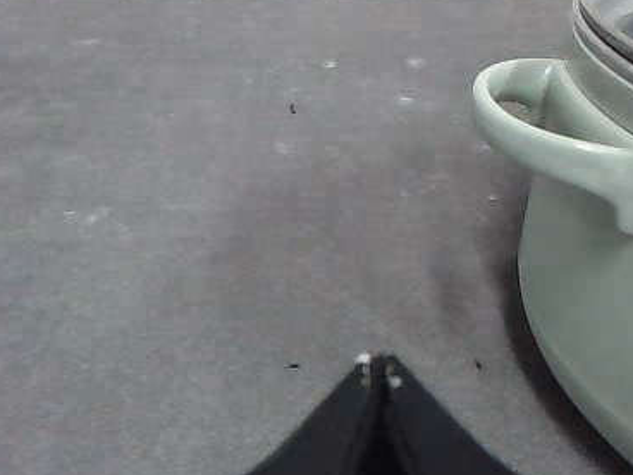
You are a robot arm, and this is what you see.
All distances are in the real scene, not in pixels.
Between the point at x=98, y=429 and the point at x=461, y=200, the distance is 0.217 metres.
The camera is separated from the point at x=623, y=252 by 0.216 metres.
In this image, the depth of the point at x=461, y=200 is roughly 0.410 metres.
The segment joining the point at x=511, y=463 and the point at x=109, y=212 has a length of 0.240 metres.
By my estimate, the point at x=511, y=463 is 0.263 metres from the camera.
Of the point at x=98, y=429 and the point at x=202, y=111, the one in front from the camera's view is the point at x=98, y=429.
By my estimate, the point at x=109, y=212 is 0.405 metres from the camera.
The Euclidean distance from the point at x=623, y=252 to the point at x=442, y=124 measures 0.283 metres.
